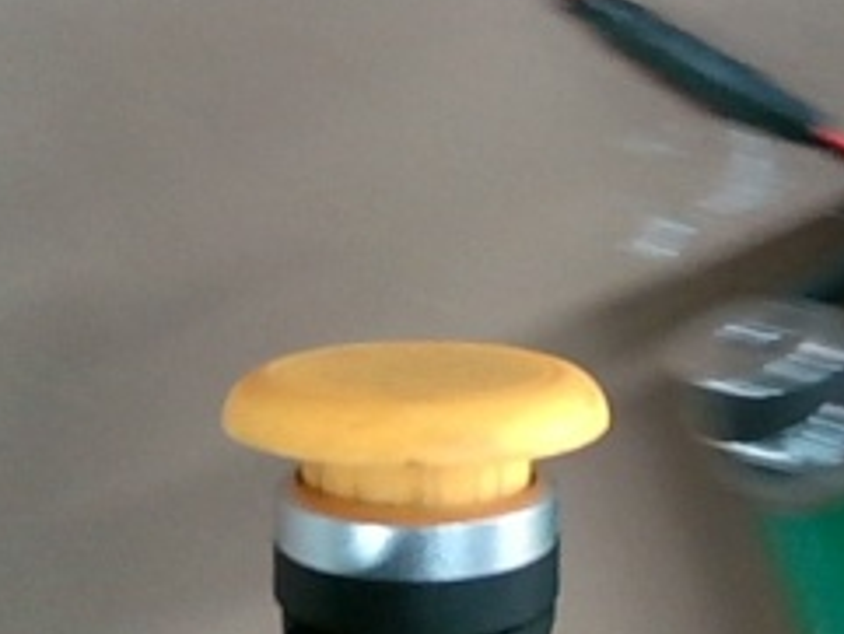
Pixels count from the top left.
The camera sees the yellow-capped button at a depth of 132 millimetres.
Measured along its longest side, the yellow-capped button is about 39 millimetres.
